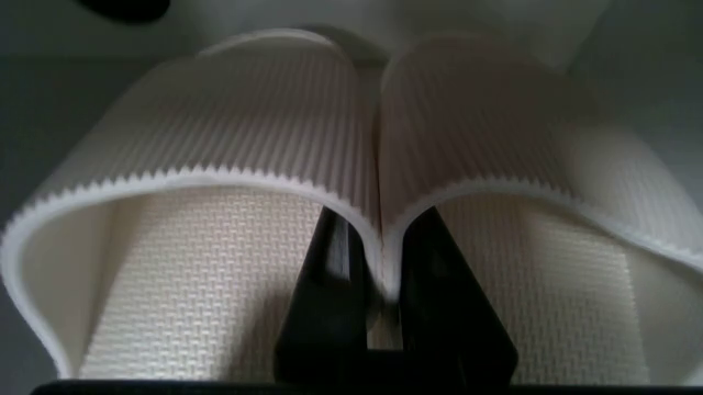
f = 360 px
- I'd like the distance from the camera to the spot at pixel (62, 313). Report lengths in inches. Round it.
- 4 in.
